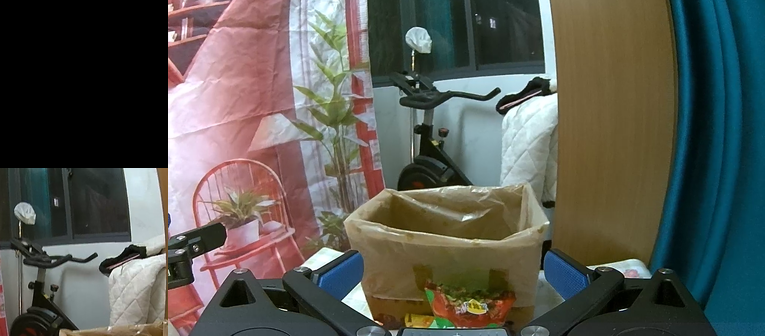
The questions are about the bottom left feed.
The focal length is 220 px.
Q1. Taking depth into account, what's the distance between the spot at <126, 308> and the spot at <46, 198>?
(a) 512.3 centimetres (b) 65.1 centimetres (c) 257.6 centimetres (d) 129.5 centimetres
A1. d

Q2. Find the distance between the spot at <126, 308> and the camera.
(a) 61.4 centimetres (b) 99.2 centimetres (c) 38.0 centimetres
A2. b

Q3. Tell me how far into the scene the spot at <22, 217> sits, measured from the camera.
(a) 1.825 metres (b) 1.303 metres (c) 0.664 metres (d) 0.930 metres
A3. a

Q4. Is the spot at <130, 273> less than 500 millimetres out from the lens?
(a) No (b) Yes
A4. a

